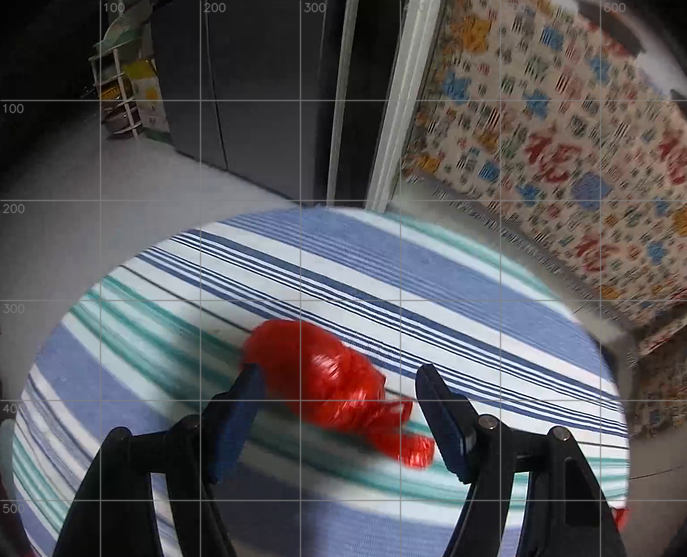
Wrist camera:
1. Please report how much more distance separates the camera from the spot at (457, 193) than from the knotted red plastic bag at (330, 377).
47.3 centimeters.
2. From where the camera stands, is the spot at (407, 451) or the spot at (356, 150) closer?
The spot at (407, 451).
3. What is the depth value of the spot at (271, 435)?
13.7 centimeters.
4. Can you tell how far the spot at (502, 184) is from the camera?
50.3 centimeters.
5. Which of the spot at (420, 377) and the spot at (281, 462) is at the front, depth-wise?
The spot at (420, 377).
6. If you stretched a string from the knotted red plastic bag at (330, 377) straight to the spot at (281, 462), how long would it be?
6.8 centimeters.
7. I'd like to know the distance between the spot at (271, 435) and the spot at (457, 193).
63.4 centimeters.
